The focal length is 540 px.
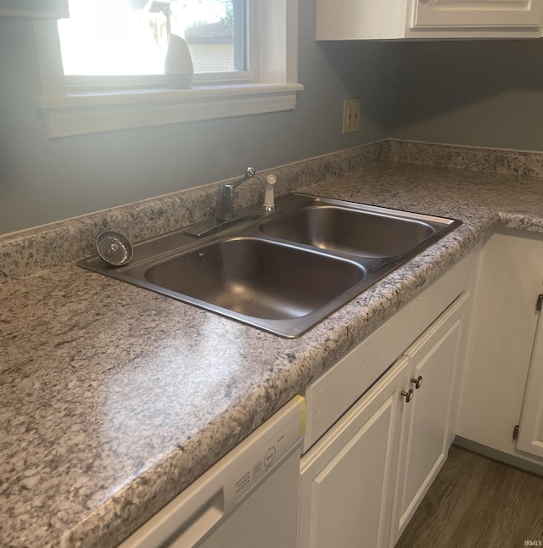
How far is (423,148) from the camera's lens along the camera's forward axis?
6.90ft

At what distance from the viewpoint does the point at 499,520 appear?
157 cm

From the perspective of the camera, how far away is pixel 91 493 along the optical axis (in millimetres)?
510

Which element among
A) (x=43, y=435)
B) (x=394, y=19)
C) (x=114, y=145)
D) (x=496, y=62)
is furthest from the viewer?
(x=496, y=62)

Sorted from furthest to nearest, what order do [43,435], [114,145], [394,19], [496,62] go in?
[496,62] → [394,19] → [114,145] → [43,435]

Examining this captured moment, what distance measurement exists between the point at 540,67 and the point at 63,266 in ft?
5.44

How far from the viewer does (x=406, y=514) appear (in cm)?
138

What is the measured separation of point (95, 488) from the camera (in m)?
0.52

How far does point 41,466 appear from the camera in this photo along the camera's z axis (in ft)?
1.78

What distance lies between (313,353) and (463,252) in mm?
651

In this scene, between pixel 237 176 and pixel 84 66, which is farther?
pixel 237 176

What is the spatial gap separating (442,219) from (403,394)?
490 millimetres

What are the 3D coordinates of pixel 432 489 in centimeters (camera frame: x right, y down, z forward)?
(51, 68, 169)

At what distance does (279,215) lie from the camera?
4.69 ft

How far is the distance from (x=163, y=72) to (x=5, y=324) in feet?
2.64

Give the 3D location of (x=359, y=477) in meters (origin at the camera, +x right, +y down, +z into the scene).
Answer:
(0.17, 0.40, 1.05)

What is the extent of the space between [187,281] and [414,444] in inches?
27.0

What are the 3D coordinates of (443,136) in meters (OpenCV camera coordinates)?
(0.66, -0.53, 2.07)

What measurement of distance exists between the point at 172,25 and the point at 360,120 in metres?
0.85

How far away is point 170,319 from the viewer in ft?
2.81

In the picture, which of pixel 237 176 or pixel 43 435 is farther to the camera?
pixel 237 176

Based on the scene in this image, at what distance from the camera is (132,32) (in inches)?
51.1

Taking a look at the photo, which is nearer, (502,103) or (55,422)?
(55,422)
